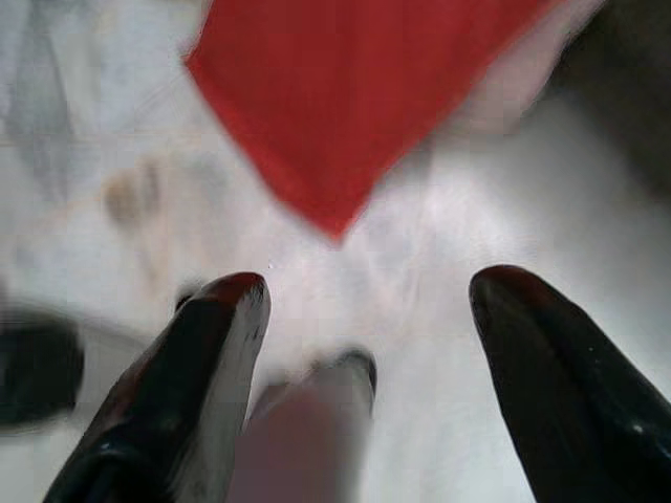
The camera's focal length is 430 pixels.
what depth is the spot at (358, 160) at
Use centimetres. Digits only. 48.2
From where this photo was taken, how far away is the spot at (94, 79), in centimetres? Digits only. 73.8
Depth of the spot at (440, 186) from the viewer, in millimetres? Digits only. 645
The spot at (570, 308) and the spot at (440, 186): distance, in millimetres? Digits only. 591
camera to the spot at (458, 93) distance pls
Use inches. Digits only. 15.6
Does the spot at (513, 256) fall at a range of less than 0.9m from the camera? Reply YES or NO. YES
